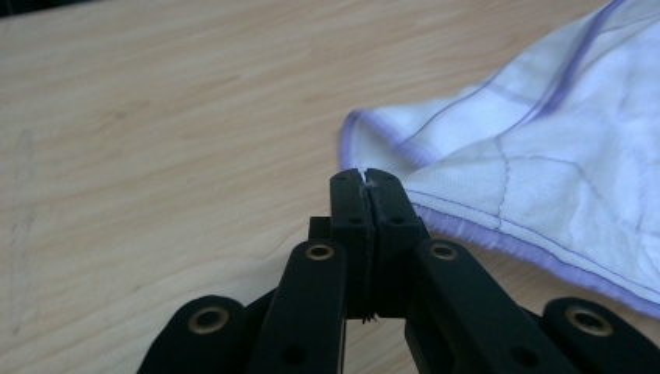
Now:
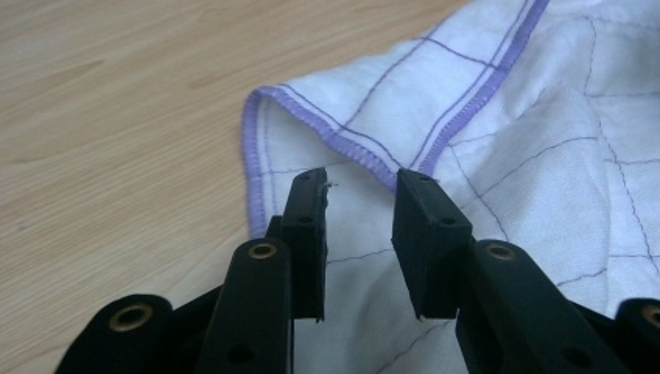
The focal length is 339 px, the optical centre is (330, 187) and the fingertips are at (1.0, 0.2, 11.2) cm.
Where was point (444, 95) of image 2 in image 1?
[495, 126]
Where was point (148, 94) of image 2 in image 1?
[274, 102]
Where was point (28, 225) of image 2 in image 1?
[195, 179]
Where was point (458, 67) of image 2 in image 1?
[511, 106]
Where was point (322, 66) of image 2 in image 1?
[402, 99]
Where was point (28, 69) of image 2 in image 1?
[188, 76]
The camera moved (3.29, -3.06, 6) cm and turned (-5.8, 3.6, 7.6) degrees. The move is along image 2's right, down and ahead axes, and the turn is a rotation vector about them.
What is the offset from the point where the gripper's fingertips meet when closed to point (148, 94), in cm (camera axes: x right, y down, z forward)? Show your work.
Match in image 1: (274, 102)
Lens distortion: small
Corrected for the turn = (274, 102) rotated by (5.8, -3.6, -7.6) degrees = (236, 73)
Disparity in x = 236 - 148 = 88 px
Pixels from centre = 236 - 330 = -94 px
Depth = (focal length · move right - pixels from centre · move ahead) / disparity = (339 · 3.29 - (-94) · 6) / 88 = (1115.31 - (-564)) / 88 = 1679.31 / 88 = 19.1 cm
Right of the camera = (x - centre x) · depth / focal length = (148 - 330) · 19.1 / 339 = -10.3 cm
Down from the camera = (y - centre y) · depth / focal length = (94 - 187) · 19.1 / 339 = -5.2 cm
From the fingertips = (right, down, depth) - fingertips = (-10.3, -5.2, 19.1) - (1.0, 0.2, 11.2) = (-11.3, -5.4, 7.9) cm
Between the fingers? no
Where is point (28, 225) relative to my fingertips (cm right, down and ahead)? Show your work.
Match in image 1: (195, 179)
Lens distortion: small
Corrected for the turn = (195, 179) rotated by (5.8, -3.6, -7.6) degrees = (167, 164)
Disparity in x = 167 - 28 = 139 px
Pixels from centre = 167 - 330 = -163 px
Depth = (focal length · move right - pixels from centre · move ahead) / disparity = (339 · 3.29 - (-163) · 6) / 139 = (1115.31 - (-978)) / 139 = 2093.31 / 139 = 15.1 cm
Right of the camera = (x - centre x) · depth / focal length = (28 - 330) · 15.1 / 339 = -13.5 cm
Down from the camera = (y - centre y) · depth / focal length = (225 - 187) · 15.1 / 339 = 1.7 cm
From the fingertips = (right, down, depth) - fingertips = (-13.5, 1.7, 15.1) - (1.0, 0.2, 11.2) = (-14.5, 1.5, 3.9) cm
Between the fingers? no
